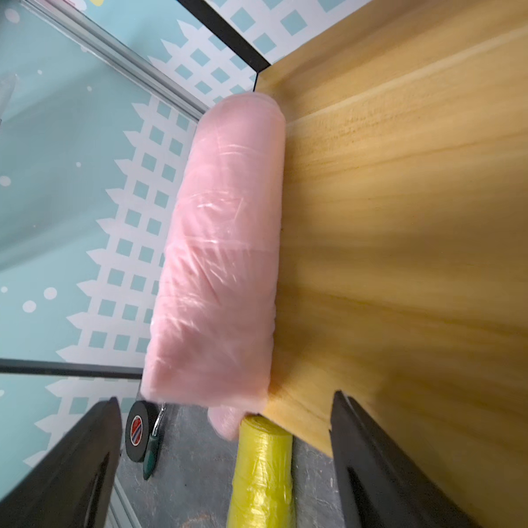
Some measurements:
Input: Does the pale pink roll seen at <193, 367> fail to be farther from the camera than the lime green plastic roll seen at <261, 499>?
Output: yes
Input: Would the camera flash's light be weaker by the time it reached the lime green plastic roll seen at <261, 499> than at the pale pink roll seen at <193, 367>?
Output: yes
